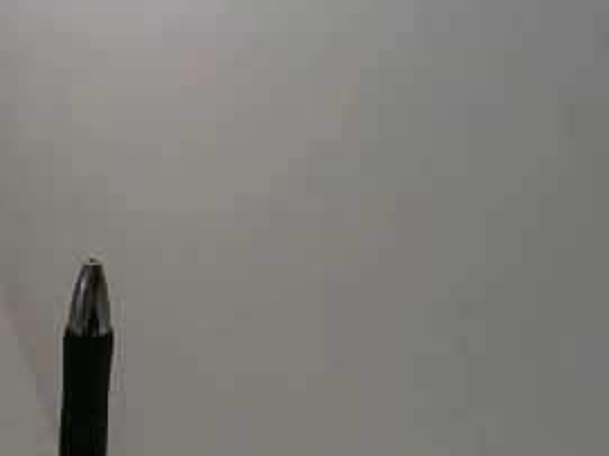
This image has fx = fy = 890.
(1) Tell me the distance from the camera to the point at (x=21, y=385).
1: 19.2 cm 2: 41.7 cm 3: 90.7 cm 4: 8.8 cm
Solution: 3: 90.7 cm
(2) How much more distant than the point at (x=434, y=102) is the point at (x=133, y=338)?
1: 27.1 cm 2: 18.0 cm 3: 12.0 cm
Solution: 1: 27.1 cm
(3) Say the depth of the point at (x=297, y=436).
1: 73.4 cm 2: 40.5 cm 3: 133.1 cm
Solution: 1: 73.4 cm
